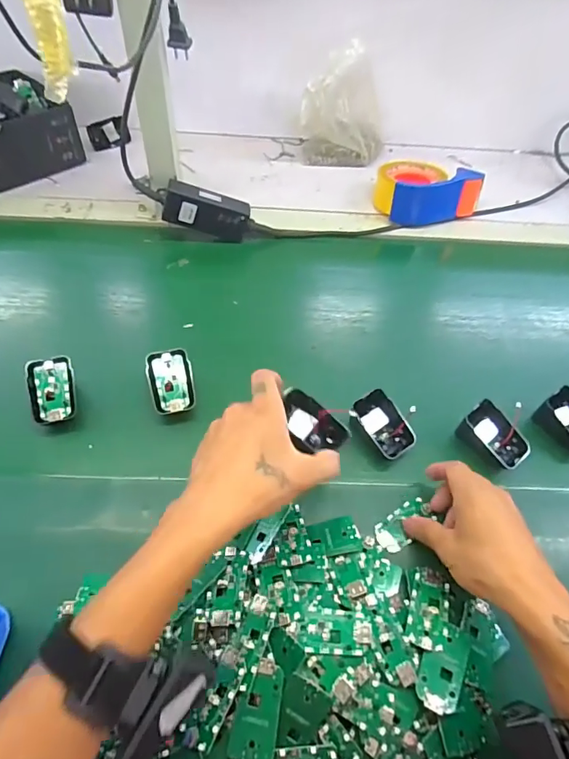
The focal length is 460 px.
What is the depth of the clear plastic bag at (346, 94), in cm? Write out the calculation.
Opposite edges: (354, 38), (365, 166)
Physical size: about 21.3 cm
Size in pixels = sqrt((365 - 354)^2 + (166 - 38)^2) = 128 px
Depth = focal length * physical size / size in pixels = 460 * 21.3 / 128 = 76.5 cm
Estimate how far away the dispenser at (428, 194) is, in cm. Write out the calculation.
Opposite edges: (374, 187), (477, 202)
Physical size: about 16.4 cm
Size in pixels = sqrt((477 - 374)^2 + (202 - 187)^2) = 104 px
Depth = focal length * physical size / size in pixels = 460 * 16.4 / 104 = 72.5 cm
